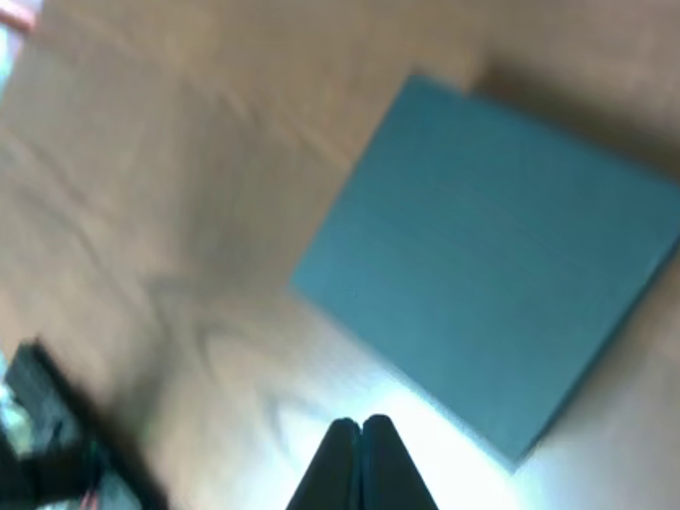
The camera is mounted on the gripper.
Point (352, 268) vs point (66, 504), which is nearer the lens?
A: point (352, 268) B: point (66, 504)
Answer: A
Please report the distance between the lens and point (432, 195).
A: 6.6 inches B: 13.8 inches
Answer: B
Are the camera and point (23, 154) separated by more than 23 inches?
A: Yes B: No
Answer: A
Give me the direct distance from point (352, 268) to point (522, 399).
A: 1.2 inches B: 0.6 inches C: 2.6 inches D: 5.6 inches
Answer: D
